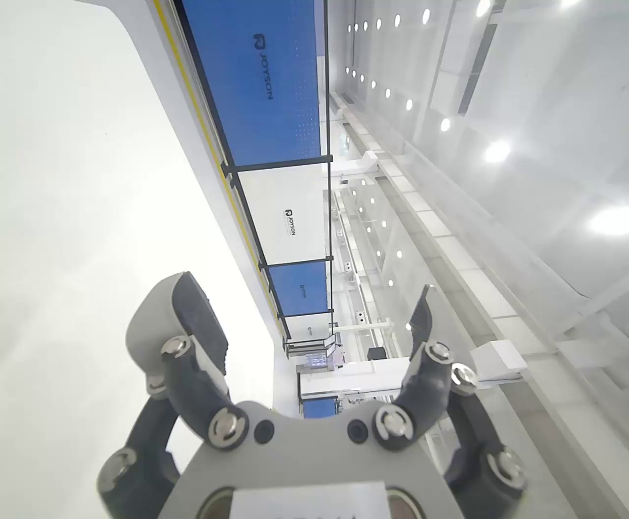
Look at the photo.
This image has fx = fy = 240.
- From the camera, how far is point (77, 234)? Tell me briefly.
- I'd say 0.20 meters.
- Checking: how far is point (282, 90) from point (371, 114)? Tell me briefly.
- 6.98 meters
- So how far away from us is point (371, 114) in this picture? Tell me briefly.
- It's roughly 7.28 meters from the lens.
- What's the range from the camera to point (238, 196)? Tell me briefly.
- Point (238, 196) sits about 2.38 meters away.
- Which has more distance from the camera: point (282, 90) or point (64, 446)? Tell me briefly.
- The more distant is point (282, 90).
- the depth at point (266, 278)? Tell me briefly.
- It's 3.16 meters away.
- Point (389, 29) — depth? Tell me briefly.
- The depth is 5.88 meters.
